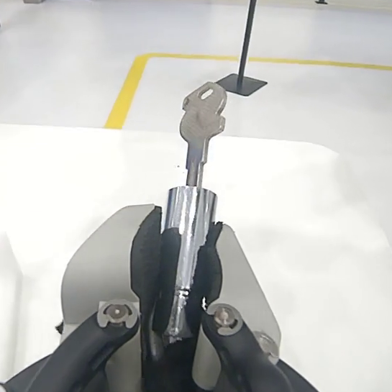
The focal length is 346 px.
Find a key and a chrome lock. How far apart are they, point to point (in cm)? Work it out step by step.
Key: at (202, 118), depth: about 12.7 cm
Chrome lock: at (188, 217), depth: about 11.7 cm
Gap across the image: about 3.8 cm
Depth gap = 12.7 - 11.7 = 1.0 cm
Total distance = sqrt(gap across the image^2 + depth gap^2) = sqrt(3.8^2 + 1.0^2) = 3.9 cm
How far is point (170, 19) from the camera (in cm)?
348.3
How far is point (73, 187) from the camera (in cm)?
40.4
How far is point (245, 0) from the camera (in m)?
4.052
